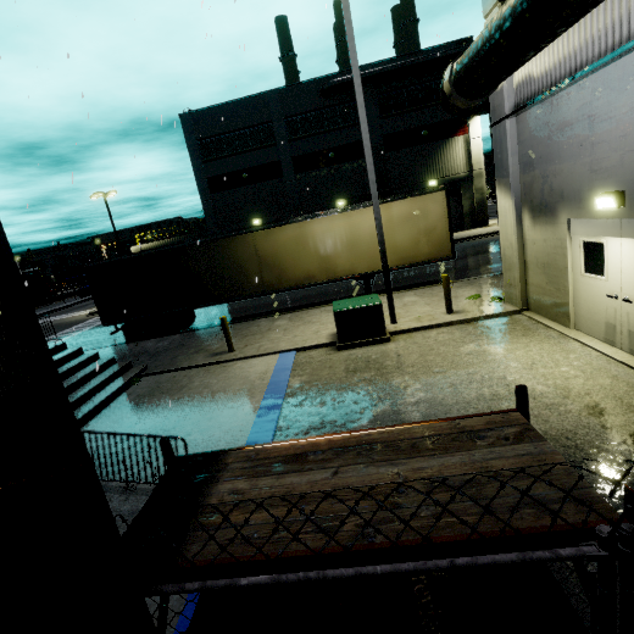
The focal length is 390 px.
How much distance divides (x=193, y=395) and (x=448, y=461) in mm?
8462

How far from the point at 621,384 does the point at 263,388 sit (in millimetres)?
6820

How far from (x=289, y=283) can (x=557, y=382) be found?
10877 millimetres

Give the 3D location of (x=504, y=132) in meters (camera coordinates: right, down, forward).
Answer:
(4.72, -4.68, 10.34)

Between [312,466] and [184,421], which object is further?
[184,421]

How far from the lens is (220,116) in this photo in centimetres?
3428

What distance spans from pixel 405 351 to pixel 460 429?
298 inches

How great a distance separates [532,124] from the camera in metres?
9.39

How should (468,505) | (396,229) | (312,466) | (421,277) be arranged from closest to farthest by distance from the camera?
1. (468,505)
2. (312,466)
3. (396,229)
4. (421,277)

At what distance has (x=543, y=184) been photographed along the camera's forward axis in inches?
369

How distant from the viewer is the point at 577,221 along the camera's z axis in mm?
8470

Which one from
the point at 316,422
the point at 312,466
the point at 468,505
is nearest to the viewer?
the point at 468,505

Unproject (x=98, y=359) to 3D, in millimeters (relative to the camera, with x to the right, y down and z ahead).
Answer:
(-7180, 1386, 12333)

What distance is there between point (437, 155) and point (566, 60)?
94.3 feet

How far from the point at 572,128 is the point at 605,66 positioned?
1.28 meters

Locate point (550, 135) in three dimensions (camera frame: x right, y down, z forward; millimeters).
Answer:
(4960, -3856, 8754)

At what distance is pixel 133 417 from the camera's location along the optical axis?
9.02 meters

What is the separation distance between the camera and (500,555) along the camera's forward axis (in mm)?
1569

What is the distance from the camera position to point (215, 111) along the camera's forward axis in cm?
3420

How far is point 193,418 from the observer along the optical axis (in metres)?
8.35

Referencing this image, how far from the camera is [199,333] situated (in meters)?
16.2

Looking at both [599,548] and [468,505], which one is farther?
[468,505]

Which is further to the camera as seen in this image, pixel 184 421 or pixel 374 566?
pixel 184 421
